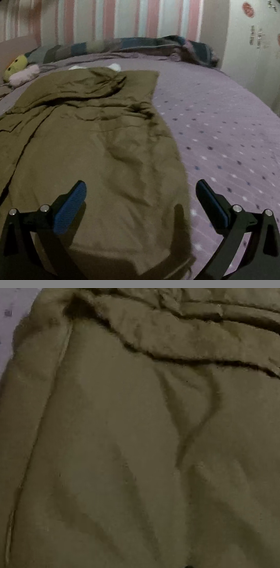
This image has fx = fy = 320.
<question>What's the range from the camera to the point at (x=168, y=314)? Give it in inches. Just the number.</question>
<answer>12.0</answer>
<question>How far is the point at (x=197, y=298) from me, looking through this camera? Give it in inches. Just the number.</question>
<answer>12.6</answer>
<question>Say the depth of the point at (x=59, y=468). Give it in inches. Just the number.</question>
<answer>5.6</answer>
